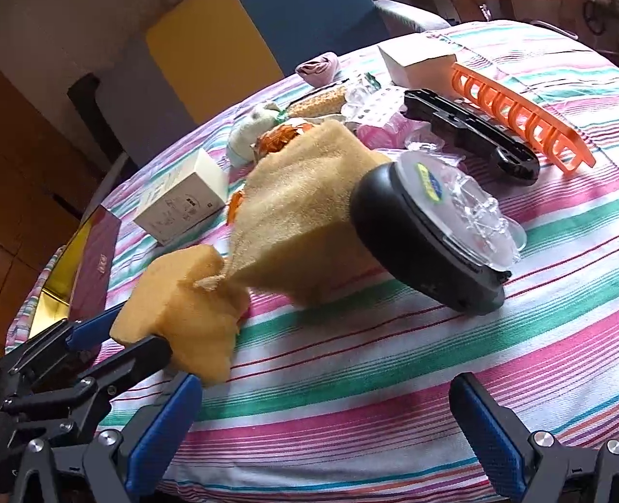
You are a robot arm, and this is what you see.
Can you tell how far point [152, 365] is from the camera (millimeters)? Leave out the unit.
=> 130
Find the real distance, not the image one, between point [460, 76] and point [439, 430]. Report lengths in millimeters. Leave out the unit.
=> 253
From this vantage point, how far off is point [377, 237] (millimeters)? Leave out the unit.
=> 96
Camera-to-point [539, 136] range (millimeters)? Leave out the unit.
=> 137
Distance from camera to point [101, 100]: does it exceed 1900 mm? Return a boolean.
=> False
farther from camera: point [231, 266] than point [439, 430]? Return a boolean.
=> True
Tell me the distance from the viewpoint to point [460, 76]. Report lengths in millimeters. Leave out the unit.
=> 195
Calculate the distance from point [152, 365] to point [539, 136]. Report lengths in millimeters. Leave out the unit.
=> 261
